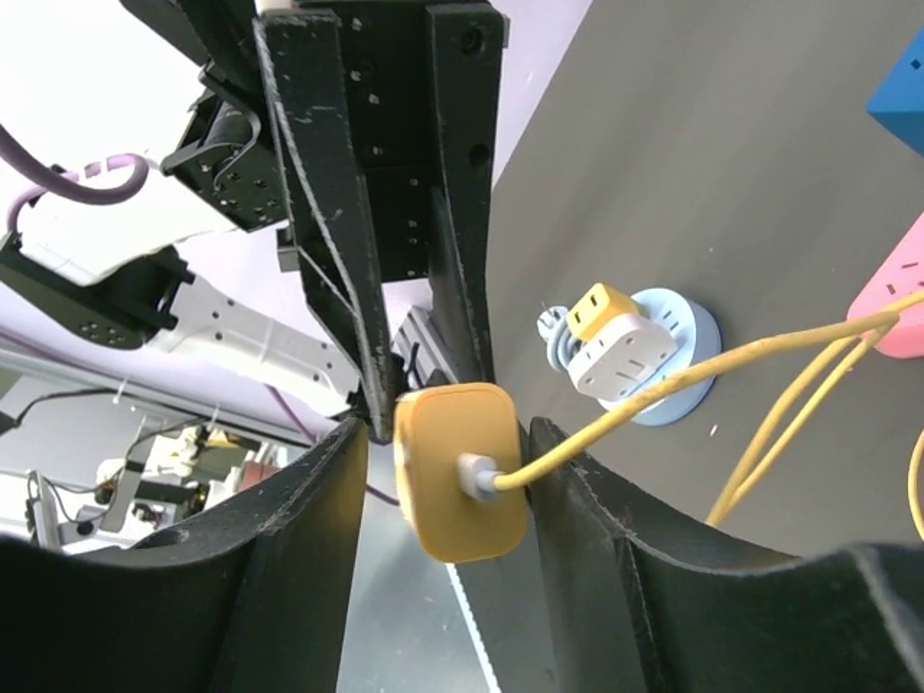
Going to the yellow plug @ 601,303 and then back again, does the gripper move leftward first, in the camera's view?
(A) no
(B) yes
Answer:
A
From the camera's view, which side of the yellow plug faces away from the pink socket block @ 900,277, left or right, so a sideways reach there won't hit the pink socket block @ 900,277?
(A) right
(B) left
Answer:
B
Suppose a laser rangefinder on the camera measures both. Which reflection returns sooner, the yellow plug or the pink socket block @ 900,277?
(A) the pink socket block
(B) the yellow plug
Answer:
A
